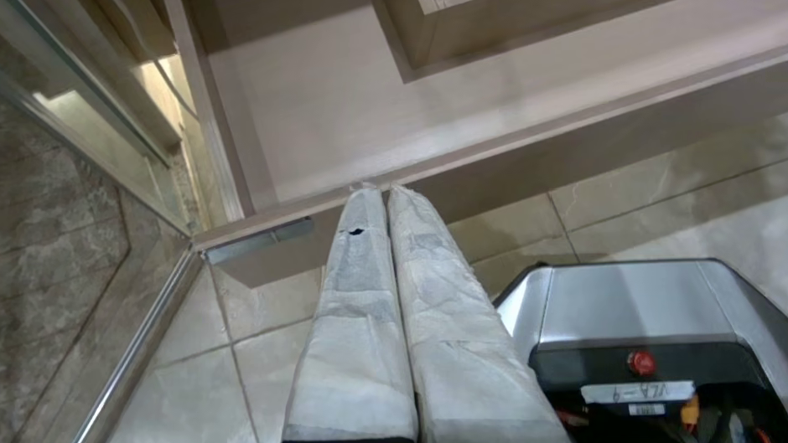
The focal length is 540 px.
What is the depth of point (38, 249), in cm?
90.6
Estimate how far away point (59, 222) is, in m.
0.92
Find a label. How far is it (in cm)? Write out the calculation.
Position in the image: (643, 391)
Opposite edges: (582, 394), (694, 390)
Size in the image = sqrt((694 - 582)**2 + (394 - 390)**2) = 112 px
Physical size ~ 12.7 cm
Distance from the camera = focal length * physical size / size in the image = 540 * 12.7 / 112 = 61.2 cm
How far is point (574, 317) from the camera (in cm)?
63.6
